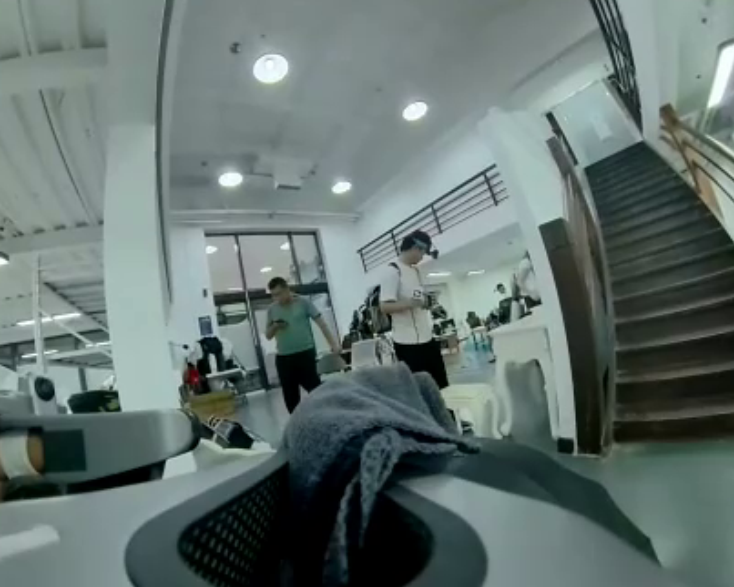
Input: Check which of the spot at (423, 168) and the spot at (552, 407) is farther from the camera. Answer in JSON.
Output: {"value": "spot at (423, 168)"}
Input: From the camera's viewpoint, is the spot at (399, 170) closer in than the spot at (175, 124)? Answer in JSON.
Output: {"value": false}
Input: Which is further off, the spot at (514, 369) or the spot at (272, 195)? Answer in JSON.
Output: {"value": "spot at (272, 195)"}
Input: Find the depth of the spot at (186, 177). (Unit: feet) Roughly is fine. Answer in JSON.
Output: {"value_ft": 19}
